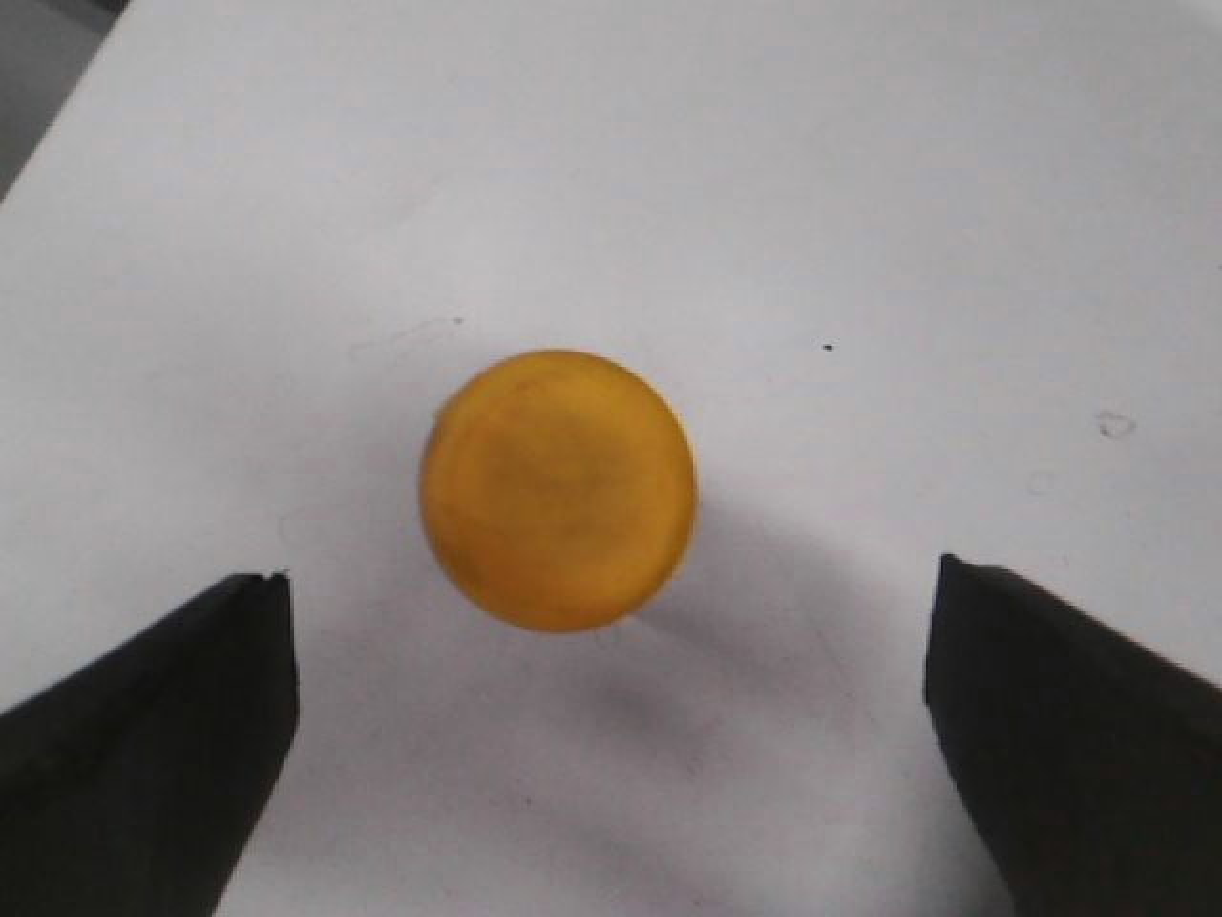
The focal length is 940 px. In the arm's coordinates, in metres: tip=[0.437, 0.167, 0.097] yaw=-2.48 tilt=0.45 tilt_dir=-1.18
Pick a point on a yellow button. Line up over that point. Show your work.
Yellow button: at (558, 472)
Where the gripper would land: (546, 601)
Gap right in the picture ≈ -0.006 m
Gap up in the picture ≈ 0.026 m
Picture right, in the arm's axes = (cos(yaw), sin(yaw)) = (cos(-2.48), sin(-2.48)) = (-0.789, -0.614)
Picture up, in the arm's axes = (-sin(yaw), cos(yaw)) = (0.614, -0.789)
Move = gap right · picture right + gap up · picture up = -0.006 · (-0.789, -0.614) + 0.026 · (0.614, -0.789) = (0.021, -0.017) m
New position = tip + move = (0.437, 0.167) + (0.021, -0.017) = (0.458, 0.150) m
Length of the move = √(0.021² + (-0.017)²) = 0.027 m
Lined up already (within 0.02 m)? 0.027 ≥ 0.02, so no
